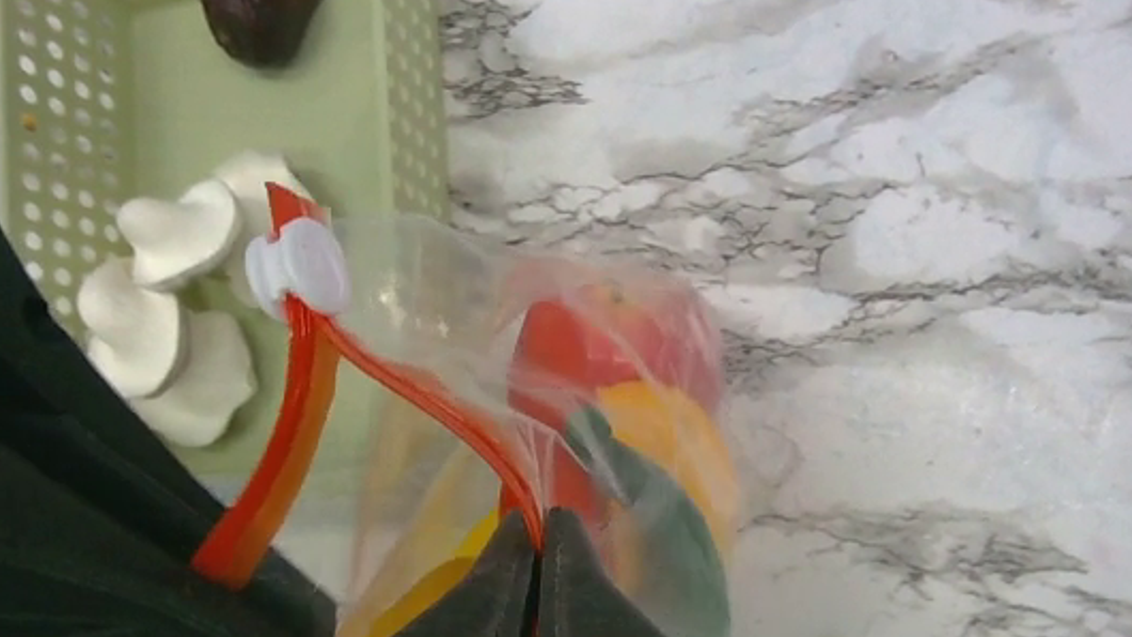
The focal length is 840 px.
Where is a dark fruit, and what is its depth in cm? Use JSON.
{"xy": [259, 7], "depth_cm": 41.0}
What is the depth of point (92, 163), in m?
0.451
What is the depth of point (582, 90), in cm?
41.2
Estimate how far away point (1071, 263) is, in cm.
35.1
